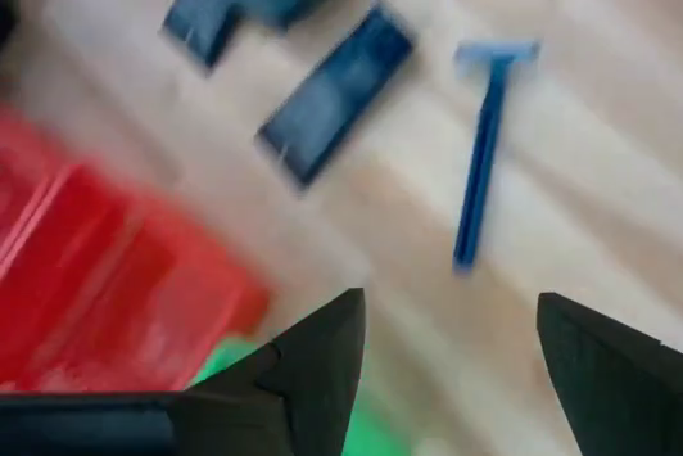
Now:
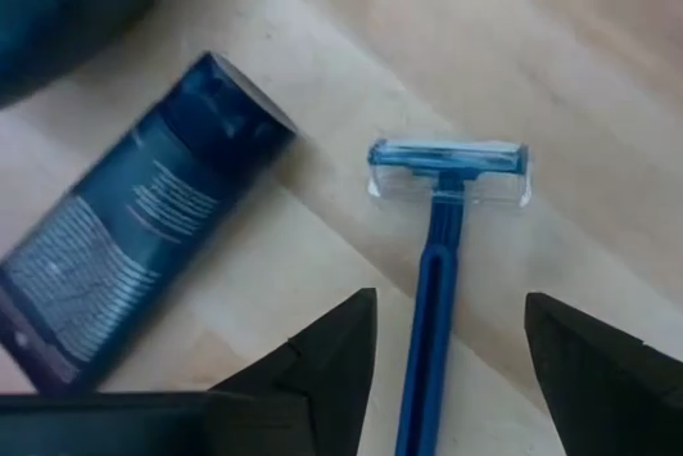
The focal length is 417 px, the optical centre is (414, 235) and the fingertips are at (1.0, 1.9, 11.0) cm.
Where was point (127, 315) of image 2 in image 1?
[330, 142]
